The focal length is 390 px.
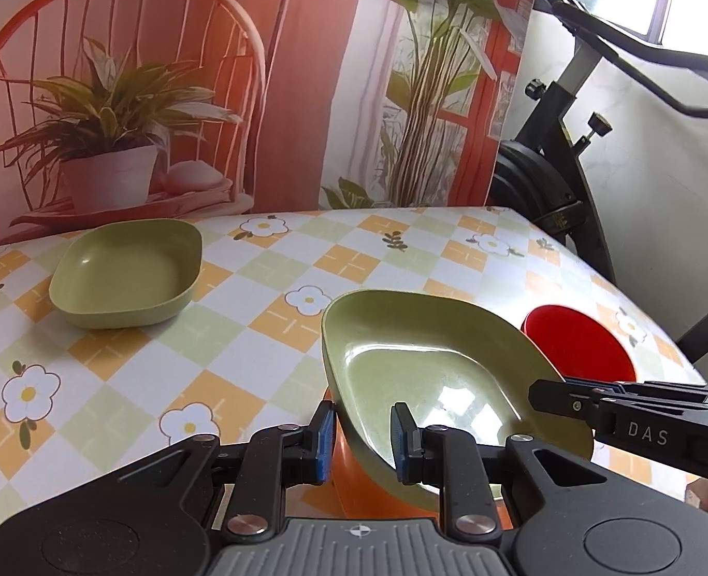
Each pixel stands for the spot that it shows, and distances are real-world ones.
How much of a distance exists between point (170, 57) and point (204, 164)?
178mm

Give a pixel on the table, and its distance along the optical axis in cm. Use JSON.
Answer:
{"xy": [244, 341], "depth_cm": 31.0}

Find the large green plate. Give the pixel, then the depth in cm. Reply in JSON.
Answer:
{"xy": [436, 378], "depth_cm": 21.3}

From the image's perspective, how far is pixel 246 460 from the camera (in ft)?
0.26

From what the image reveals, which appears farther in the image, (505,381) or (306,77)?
(306,77)

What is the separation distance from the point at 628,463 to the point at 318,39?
2.081 ft

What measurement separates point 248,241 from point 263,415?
23.2 centimetres

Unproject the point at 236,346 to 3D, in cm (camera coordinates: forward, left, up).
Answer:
(30.4, 9.6, -4.6)

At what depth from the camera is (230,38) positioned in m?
0.41

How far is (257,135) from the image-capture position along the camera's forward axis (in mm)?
540

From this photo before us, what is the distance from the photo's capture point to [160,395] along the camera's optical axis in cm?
25.0

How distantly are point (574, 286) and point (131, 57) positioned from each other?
2.188ft

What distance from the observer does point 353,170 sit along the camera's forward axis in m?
0.66

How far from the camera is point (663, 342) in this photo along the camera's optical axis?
17.13 inches

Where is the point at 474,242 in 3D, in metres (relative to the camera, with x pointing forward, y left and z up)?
(0.526, -0.168, 0.065)

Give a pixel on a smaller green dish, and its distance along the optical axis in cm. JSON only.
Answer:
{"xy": [128, 274], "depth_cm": 34.0}

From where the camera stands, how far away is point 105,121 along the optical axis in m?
0.40

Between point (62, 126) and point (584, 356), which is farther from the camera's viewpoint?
point (62, 126)

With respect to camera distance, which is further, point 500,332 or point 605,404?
point 500,332

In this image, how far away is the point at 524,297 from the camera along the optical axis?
0.44 metres
